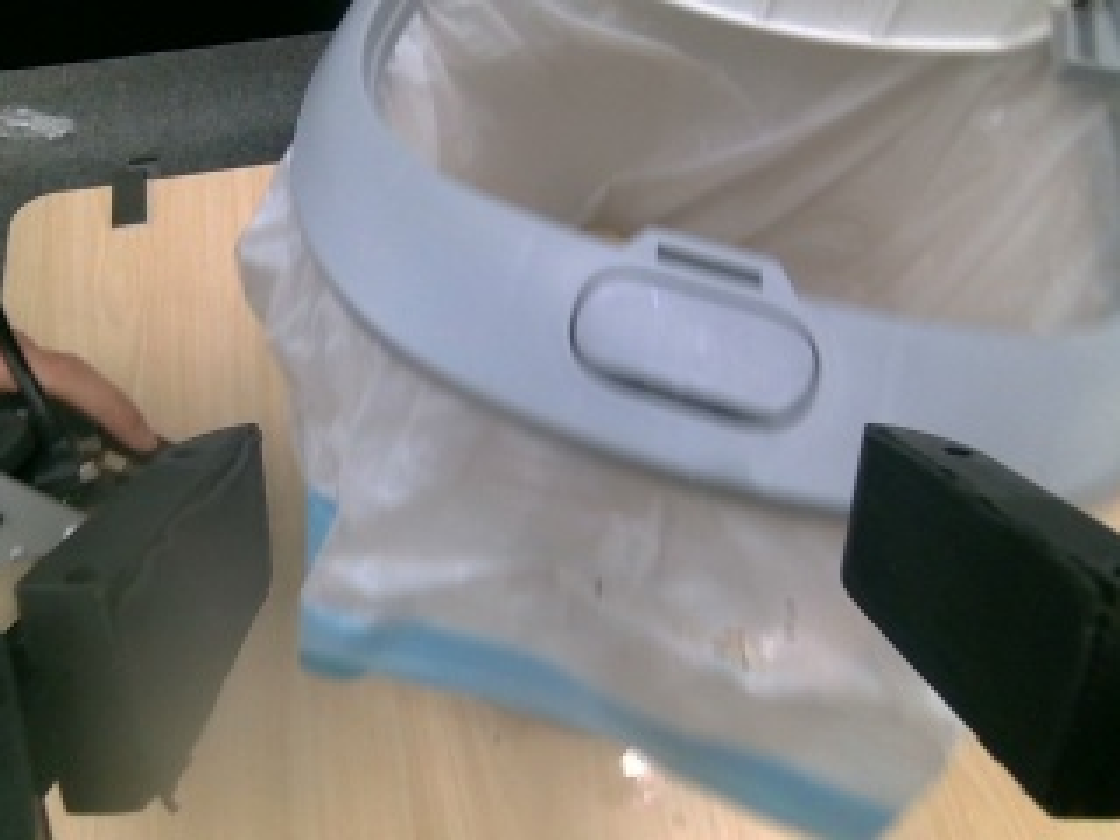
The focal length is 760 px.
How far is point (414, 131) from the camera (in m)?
0.20
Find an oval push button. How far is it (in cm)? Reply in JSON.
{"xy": [715, 351], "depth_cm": 12.7}
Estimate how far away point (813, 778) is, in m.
0.15
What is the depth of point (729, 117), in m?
0.26
